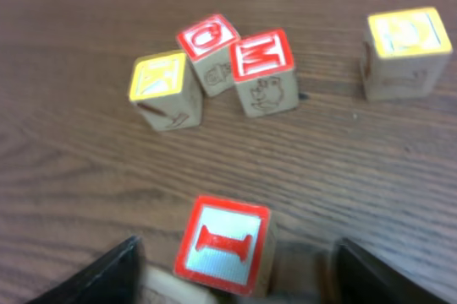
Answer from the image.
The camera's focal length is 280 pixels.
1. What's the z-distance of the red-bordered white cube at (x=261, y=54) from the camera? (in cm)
13.7 cm
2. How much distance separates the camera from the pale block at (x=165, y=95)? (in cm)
13.9 cm
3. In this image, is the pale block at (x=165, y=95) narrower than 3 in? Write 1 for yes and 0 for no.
1
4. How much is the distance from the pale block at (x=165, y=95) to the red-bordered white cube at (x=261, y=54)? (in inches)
2.1 in
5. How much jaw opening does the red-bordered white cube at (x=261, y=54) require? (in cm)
2.9 cm
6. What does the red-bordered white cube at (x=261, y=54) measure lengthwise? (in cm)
4.1 cm
